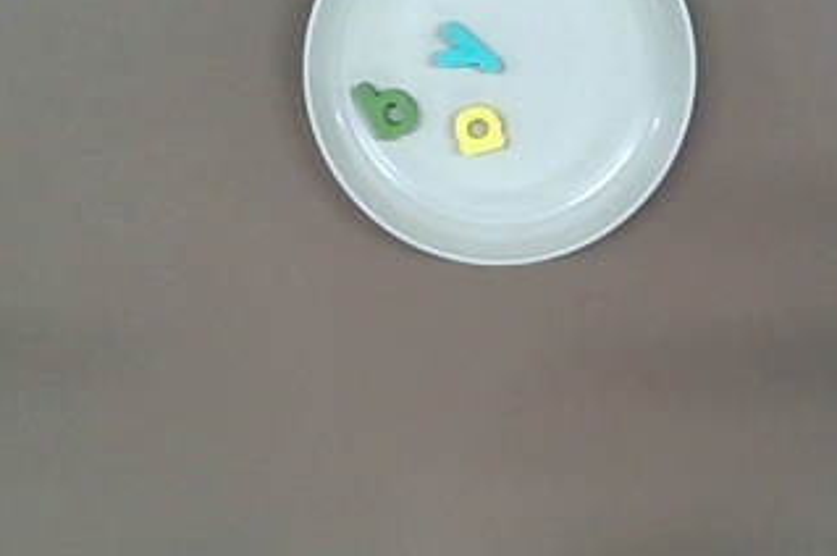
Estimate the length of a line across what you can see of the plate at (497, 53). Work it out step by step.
True span ≈ 19.7 cm
Opposite edges: (305, 68), (694, 68)
Span in pixels = 694 − 305 = 389 px
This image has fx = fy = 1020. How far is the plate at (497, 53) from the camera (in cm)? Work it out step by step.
Distance from the camera = focal length × true span / span in pixels = 1020 × 19.7 / 389 = 51.7 cm
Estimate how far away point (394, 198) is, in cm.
54.4
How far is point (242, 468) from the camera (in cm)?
60.4
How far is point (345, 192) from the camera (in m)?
0.554
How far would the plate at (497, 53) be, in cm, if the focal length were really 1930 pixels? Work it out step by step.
Distance from the camera = focal length × true span / span in pixels = 1930 × 19.7 / 389 = 97.7 cm
